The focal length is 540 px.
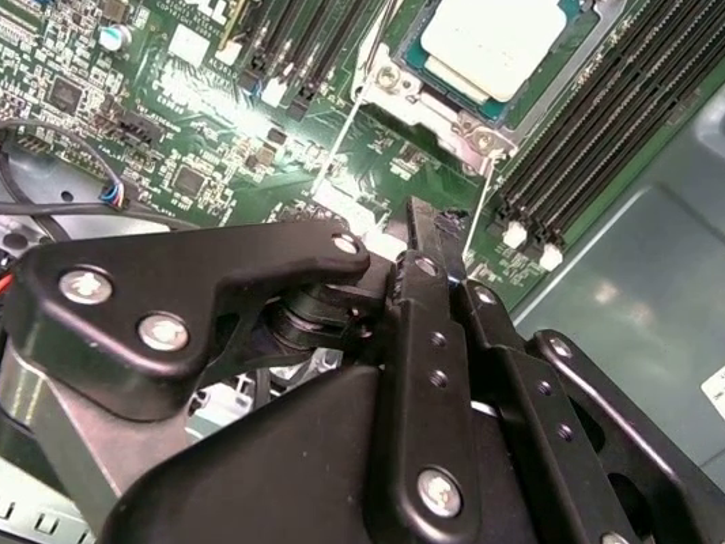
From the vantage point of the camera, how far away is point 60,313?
0.212 feet

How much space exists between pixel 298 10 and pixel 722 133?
170mm

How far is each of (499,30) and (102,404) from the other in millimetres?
183

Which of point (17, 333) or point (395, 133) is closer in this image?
point (17, 333)

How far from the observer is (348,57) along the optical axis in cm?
21.0

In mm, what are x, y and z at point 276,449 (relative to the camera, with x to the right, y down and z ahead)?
(-10, 22, 66)

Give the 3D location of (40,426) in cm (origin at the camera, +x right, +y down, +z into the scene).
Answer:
(-4.2, 2.0, 7.1)

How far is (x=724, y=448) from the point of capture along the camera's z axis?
5.52 inches

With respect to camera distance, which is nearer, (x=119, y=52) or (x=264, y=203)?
(x=119, y=52)

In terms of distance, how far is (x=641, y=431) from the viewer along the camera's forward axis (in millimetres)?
101

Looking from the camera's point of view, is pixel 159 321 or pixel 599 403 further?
pixel 599 403

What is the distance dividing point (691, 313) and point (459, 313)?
0.10m

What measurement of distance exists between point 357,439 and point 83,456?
0.03 metres

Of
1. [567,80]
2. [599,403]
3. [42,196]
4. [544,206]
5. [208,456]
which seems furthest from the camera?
[42,196]

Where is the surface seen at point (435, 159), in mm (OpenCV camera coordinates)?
(32, -48, 229)

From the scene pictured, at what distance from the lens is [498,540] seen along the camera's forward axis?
68 mm

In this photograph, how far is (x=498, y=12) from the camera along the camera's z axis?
0.624 ft

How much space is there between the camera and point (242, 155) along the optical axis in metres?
0.23

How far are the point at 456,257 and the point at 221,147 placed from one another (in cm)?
13.4

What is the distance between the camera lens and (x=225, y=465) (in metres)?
0.06

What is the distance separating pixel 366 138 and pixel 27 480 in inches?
7.72

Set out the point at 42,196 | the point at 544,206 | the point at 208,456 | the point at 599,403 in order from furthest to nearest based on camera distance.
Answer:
the point at 42,196, the point at 544,206, the point at 599,403, the point at 208,456

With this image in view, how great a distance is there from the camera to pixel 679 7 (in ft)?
0.63
